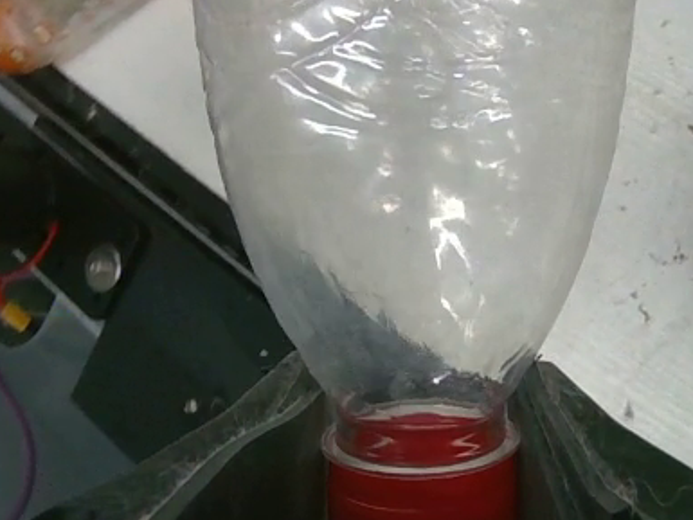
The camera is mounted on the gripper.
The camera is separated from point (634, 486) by 7.8 centimeters.
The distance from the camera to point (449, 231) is 12.2 centimeters.
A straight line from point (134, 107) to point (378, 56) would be 41.1 centimeters long.
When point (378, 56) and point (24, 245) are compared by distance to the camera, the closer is point (378, 56).
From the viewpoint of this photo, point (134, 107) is 50.6 centimeters away.
